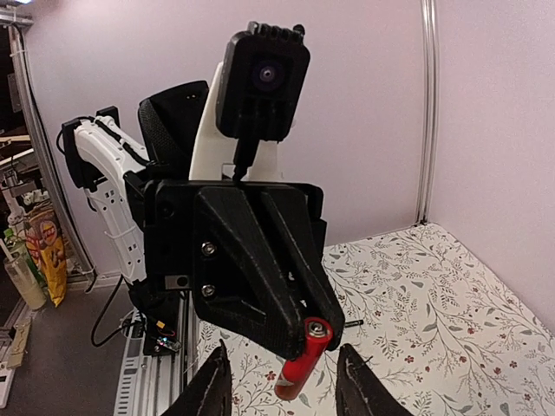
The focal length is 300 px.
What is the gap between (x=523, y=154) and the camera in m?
0.463

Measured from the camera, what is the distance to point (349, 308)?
58.2cm

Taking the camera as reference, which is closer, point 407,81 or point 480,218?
point 480,218

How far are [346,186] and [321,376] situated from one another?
0.499m

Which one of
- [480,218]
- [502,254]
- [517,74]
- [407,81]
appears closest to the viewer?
[517,74]

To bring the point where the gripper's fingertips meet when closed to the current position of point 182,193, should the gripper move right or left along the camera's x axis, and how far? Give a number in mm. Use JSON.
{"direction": "left", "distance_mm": 46}

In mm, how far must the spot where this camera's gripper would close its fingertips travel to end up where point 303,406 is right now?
410

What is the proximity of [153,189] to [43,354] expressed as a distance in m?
0.691

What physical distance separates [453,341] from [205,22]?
2.705 feet

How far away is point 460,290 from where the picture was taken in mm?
563

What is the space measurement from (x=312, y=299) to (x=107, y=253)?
797mm

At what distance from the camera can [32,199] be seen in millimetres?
892

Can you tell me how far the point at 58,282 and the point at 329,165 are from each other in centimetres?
80.5

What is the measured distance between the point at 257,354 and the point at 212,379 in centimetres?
48.5

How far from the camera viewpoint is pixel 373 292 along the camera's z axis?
61.2 centimetres

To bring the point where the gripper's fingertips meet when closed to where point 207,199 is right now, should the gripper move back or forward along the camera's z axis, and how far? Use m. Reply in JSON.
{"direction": "forward", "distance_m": 0.028}

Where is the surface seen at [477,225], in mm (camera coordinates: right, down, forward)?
(511, 51, 643)

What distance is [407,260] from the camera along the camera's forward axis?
0.692 metres

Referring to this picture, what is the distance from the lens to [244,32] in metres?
0.112

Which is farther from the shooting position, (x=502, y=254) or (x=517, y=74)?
(x=502, y=254)

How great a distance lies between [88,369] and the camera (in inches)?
18.05

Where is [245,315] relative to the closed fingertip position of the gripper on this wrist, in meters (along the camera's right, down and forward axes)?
(-0.014, -0.010, 0.016)

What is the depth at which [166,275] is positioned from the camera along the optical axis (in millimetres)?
150

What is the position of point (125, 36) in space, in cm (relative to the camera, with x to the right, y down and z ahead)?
(-33.5, -36.9, 51.3)

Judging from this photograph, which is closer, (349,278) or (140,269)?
(140,269)

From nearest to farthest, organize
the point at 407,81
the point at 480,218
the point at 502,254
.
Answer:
the point at 502,254 → the point at 480,218 → the point at 407,81

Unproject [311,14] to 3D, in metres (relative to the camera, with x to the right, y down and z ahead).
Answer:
(0.076, -0.439, 0.578)
